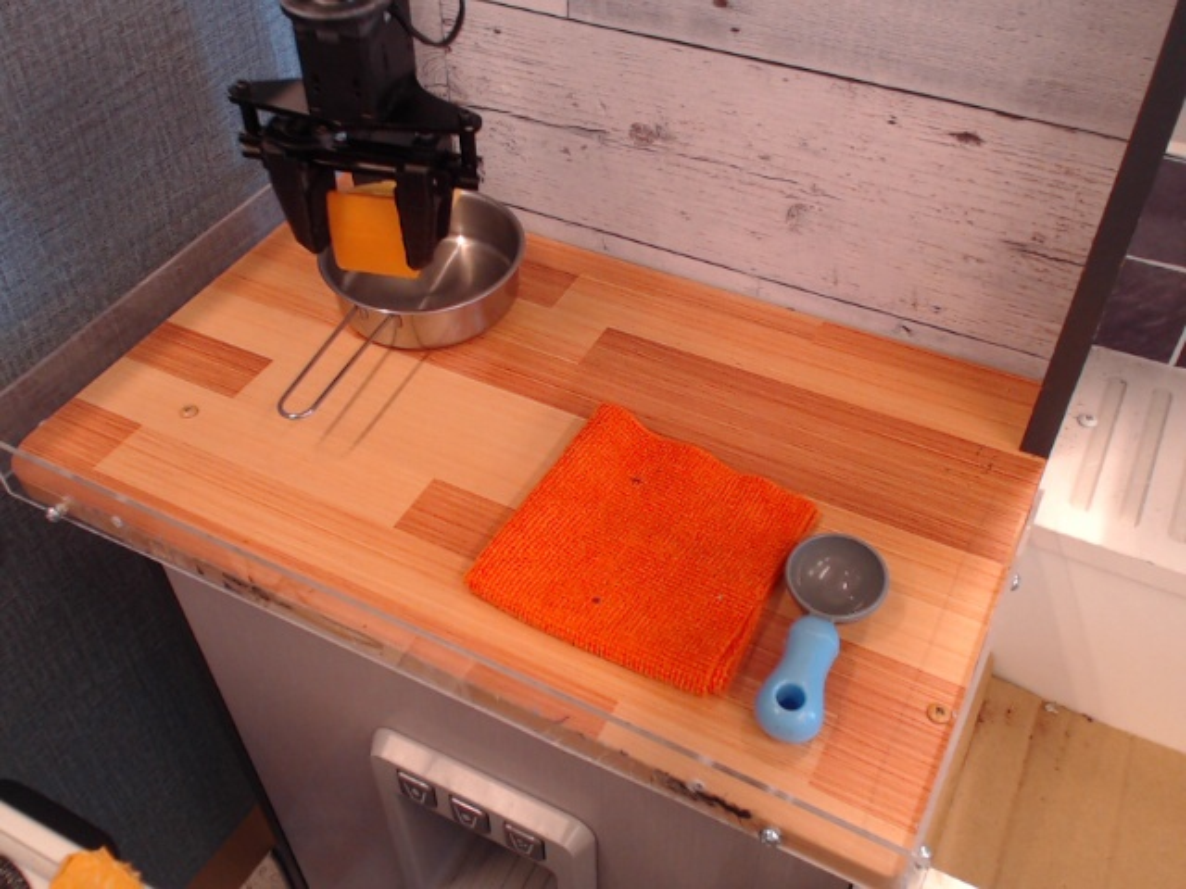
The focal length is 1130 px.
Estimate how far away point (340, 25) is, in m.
0.40
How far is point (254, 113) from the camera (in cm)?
45.2
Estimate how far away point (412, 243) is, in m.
0.46
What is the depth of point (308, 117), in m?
0.43
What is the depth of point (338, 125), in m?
0.43
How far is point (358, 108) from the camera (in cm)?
42.6
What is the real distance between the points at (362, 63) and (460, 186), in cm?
6.0
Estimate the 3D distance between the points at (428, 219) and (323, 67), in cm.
6.9
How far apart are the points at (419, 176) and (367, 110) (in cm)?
3.1
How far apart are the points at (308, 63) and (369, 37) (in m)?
0.03
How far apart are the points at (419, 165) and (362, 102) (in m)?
0.03
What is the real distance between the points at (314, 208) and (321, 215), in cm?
0.9
